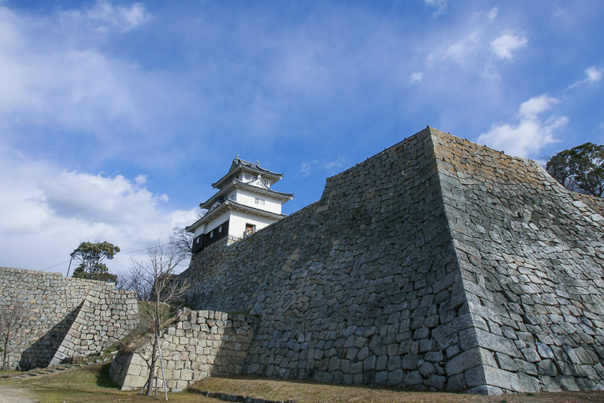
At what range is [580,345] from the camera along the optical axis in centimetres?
813

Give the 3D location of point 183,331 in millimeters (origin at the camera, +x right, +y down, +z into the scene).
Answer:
(-3702, 4024, 11670)

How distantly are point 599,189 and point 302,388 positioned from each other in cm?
2280

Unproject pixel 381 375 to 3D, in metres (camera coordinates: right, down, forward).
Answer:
(1.61, 3.60, 8.27)

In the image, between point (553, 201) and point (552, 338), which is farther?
point (553, 201)

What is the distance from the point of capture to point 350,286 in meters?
10.9

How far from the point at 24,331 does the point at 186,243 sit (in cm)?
1908

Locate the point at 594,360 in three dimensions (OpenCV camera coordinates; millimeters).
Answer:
(5538, 3036, 7958)

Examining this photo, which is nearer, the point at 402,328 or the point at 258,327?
the point at 402,328

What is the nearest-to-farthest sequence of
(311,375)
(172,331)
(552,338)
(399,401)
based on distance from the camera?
1. (399,401)
2. (552,338)
3. (311,375)
4. (172,331)

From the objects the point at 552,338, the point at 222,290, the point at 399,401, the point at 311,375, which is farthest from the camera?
the point at 222,290

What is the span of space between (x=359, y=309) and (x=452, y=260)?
2633mm

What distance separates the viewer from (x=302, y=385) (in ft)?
28.8

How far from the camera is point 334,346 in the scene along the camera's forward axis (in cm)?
974

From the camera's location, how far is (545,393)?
268 inches

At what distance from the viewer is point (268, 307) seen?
1348 cm

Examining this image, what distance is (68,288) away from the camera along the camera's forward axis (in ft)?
64.6

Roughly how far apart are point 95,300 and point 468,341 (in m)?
15.9

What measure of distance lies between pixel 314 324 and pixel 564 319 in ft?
18.7

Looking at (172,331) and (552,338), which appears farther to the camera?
(172,331)

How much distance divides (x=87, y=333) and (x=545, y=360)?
53.7ft

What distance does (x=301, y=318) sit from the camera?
1158 cm

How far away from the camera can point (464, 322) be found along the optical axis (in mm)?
7640
